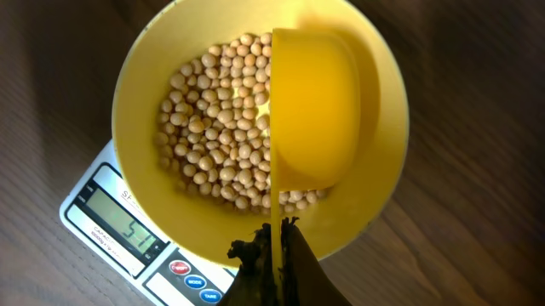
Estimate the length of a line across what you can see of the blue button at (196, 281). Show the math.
Physical size: about 1.5 cm
Edge pixels: (184, 281), (205, 281)
Size in the image = 205 - 184 = 21 px
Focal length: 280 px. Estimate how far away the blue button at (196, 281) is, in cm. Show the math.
Distance from the camera = focal length * physical size / size in the image = 280 * 1.5 / 21 = 20.0 cm
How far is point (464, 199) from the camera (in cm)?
19.5
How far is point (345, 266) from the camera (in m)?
0.203
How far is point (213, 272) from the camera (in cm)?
19.0
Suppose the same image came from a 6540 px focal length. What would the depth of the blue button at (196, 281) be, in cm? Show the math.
Distance from the camera = focal length * physical size / size in the image = 6540 * 1.5 / 21 = 467.1 cm
